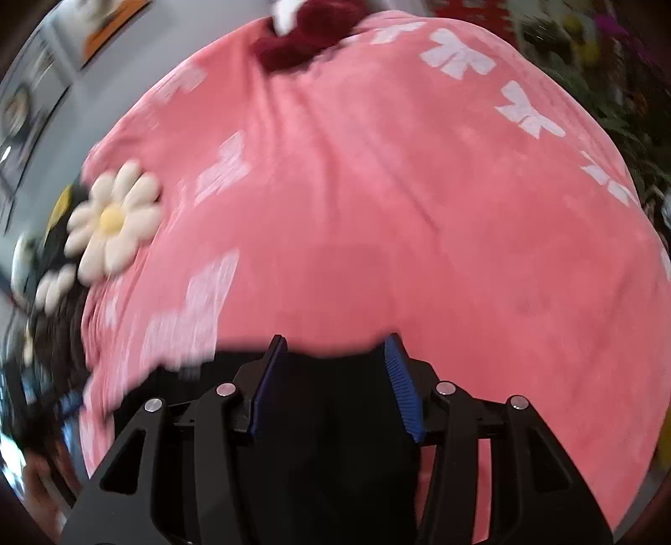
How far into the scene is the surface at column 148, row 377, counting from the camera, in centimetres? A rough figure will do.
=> The camera is 27 centimetres from the surface at column 148, row 377.
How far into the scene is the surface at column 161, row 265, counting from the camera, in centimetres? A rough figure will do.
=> The camera is 50 centimetres from the surface at column 161, row 265.
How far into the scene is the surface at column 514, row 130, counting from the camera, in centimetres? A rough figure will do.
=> The camera is 23 centimetres from the surface at column 514, row 130.
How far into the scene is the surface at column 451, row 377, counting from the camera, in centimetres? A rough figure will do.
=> The camera is 19 centimetres from the surface at column 451, row 377.
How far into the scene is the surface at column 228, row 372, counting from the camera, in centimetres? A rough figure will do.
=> The camera is 23 centimetres from the surface at column 228, row 372.
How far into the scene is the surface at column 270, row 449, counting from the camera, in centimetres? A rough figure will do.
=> The camera is 17 centimetres from the surface at column 270, row 449.
